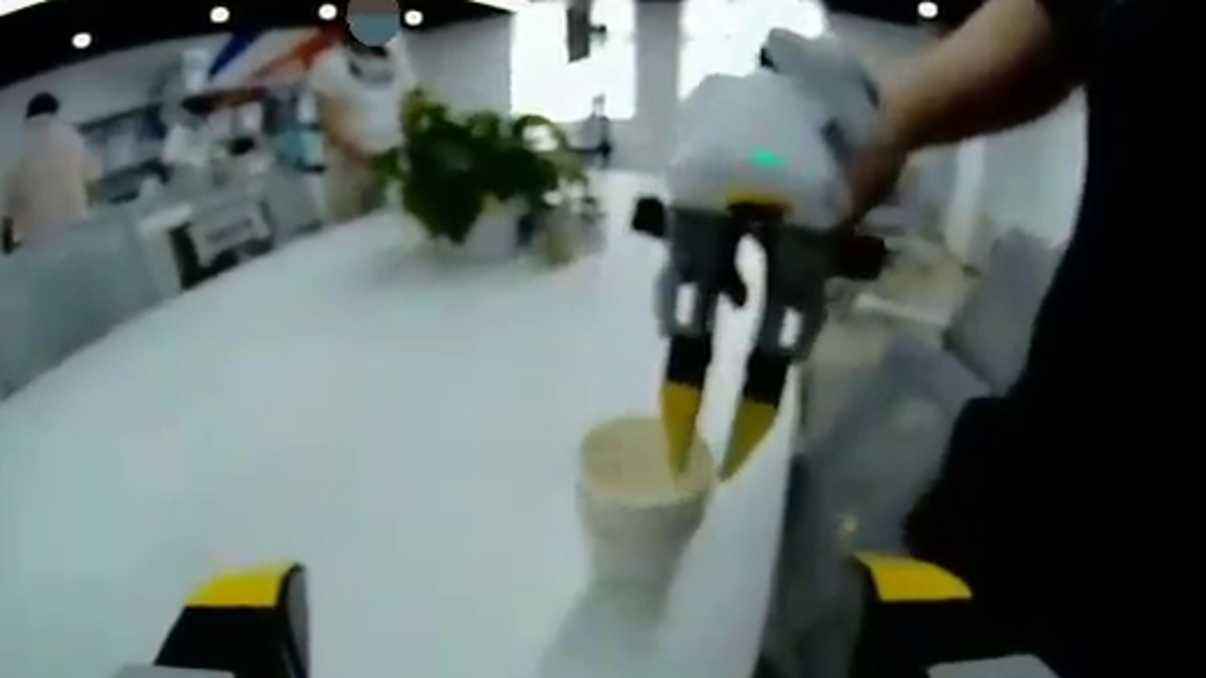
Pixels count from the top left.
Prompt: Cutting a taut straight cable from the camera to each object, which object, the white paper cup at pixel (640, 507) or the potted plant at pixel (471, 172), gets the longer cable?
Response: the potted plant

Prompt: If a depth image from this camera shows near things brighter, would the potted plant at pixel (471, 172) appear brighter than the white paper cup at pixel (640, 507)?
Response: no

